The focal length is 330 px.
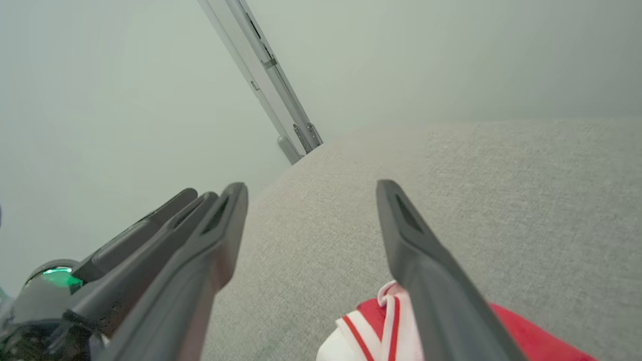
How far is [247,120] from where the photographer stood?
42.49 inches

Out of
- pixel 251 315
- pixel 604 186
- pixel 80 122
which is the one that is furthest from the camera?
pixel 80 122

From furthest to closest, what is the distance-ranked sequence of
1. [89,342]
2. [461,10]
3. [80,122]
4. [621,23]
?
1. [80,122]
2. [461,10]
3. [621,23]
4. [89,342]

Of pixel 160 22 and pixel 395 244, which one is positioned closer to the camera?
pixel 395 244

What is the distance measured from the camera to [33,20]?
2.199 ft

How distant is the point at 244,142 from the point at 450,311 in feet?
3.486

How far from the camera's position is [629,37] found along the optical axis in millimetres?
469

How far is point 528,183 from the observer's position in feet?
0.869

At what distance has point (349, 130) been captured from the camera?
1.080 meters

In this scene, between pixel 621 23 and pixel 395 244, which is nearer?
pixel 395 244

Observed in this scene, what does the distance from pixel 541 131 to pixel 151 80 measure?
0.891m

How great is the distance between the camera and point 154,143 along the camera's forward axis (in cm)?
89.1

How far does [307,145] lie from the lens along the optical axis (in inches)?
48.61

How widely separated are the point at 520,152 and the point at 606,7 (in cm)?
35.9

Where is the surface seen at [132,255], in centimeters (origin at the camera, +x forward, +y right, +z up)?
(15.5, -9.2, -3.7)

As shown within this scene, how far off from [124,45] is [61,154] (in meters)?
0.318

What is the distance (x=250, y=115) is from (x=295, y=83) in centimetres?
20.1

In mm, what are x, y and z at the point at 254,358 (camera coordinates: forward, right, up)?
(264, -54, -143)

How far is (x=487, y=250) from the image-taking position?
0.232 metres

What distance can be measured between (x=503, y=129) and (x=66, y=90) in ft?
3.008

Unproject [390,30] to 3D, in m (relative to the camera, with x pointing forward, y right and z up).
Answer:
(0.735, 0.159, 0.341)

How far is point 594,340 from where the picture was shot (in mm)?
162
